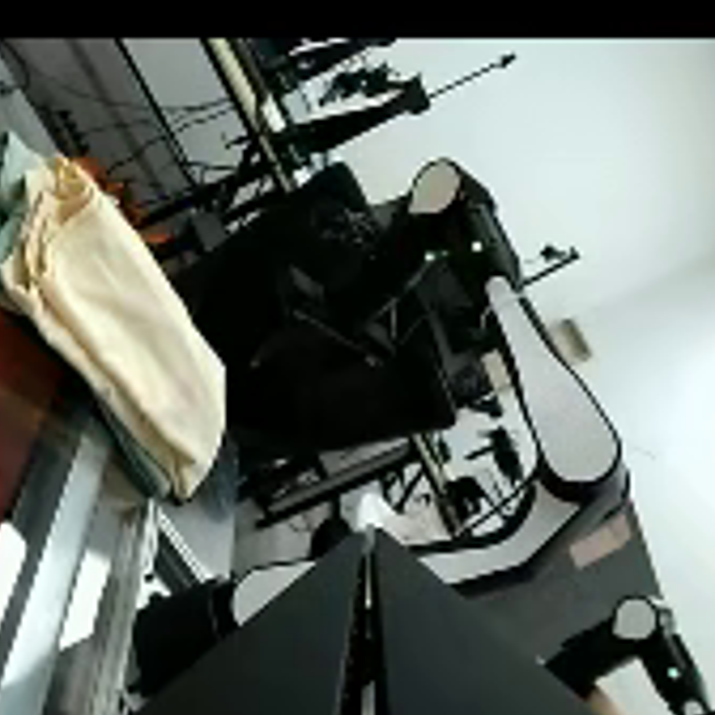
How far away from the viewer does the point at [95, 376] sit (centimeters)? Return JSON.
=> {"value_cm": 93.4}
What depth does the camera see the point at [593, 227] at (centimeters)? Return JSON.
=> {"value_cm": 544.8}
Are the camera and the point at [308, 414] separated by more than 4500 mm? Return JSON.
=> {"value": false}
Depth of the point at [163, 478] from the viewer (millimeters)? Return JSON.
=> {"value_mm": 1027}
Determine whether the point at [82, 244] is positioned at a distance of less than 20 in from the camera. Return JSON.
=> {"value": false}
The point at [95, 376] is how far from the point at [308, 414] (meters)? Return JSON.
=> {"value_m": 0.949}
